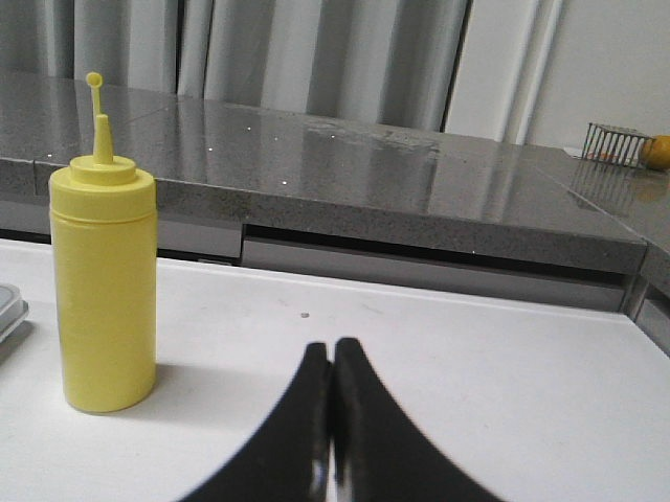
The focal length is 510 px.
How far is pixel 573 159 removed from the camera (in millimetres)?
1046

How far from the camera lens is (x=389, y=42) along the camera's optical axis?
1.091 m

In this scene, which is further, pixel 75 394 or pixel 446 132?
pixel 446 132

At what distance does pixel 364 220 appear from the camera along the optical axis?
22.45 inches

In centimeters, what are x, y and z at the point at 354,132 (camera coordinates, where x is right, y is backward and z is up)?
(4.4, -100.5, 20.8)

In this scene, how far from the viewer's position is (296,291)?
56.6 centimetres

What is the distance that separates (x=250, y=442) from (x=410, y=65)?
45.43 inches

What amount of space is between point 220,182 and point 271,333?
190mm

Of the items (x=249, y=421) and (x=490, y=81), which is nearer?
(x=249, y=421)

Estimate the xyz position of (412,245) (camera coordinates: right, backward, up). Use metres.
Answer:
(0.091, -0.581, -0.007)

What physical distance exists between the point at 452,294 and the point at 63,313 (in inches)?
16.50

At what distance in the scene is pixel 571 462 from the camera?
377mm

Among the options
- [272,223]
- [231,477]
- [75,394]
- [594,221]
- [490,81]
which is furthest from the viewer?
[490,81]

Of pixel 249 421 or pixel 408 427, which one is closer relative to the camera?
pixel 408 427

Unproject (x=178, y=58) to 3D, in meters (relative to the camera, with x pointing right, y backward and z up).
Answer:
(-0.333, -1.125, 0.392)

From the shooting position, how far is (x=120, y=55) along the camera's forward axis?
1.141 meters

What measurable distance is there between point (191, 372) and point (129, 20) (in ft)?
3.083

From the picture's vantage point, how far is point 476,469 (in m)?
0.359

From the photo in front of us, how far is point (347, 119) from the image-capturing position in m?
1.149

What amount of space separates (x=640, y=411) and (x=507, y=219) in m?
0.235

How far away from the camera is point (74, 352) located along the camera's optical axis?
33.7 centimetres

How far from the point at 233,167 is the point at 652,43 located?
3.164ft

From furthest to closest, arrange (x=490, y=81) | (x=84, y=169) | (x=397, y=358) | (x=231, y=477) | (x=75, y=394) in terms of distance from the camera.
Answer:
(x=490, y=81) → (x=397, y=358) → (x=75, y=394) → (x=84, y=169) → (x=231, y=477)
